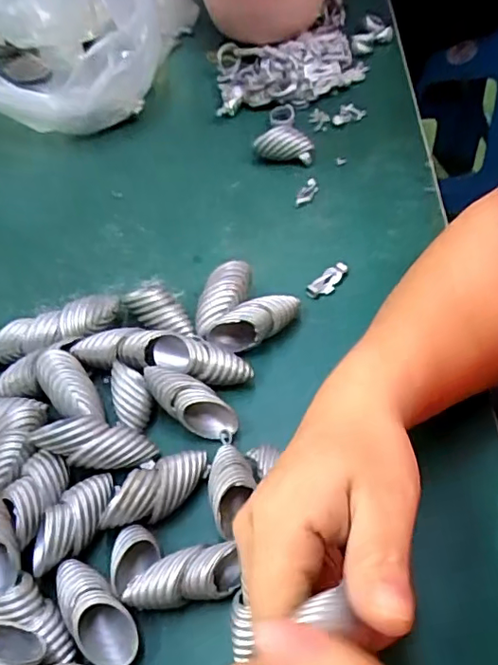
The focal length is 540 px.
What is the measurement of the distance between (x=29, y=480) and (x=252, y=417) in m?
0.128

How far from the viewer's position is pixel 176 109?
53.6cm

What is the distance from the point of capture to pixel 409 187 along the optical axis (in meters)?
0.460

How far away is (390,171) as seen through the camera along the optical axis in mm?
474

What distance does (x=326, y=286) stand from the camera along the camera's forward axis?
395 mm

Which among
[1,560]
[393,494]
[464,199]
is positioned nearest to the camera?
[393,494]

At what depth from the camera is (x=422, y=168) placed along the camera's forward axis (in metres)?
0.469

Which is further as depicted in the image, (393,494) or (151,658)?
(151,658)

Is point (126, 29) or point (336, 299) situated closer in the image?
point (336, 299)

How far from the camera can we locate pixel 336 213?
44.6 centimetres

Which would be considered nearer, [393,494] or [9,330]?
[393,494]

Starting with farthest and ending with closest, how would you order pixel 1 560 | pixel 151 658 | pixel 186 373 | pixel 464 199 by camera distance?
pixel 464 199 > pixel 186 373 > pixel 1 560 > pixel 151 658

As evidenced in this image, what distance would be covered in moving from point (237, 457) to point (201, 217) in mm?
225

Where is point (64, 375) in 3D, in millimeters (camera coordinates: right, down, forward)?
(-105, 30, 332)

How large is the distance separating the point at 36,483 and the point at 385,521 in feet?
0.667

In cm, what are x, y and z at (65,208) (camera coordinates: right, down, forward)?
(-13.9, -8.7, 47.9)

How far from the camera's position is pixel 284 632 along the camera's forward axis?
0.130m

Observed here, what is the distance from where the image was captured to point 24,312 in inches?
16.44

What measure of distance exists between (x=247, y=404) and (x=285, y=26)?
424mm

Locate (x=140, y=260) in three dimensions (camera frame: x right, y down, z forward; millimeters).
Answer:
(-75, -44, 428)

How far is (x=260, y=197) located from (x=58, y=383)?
0.226m

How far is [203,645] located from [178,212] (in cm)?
32.6

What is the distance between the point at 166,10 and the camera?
623 millimetres
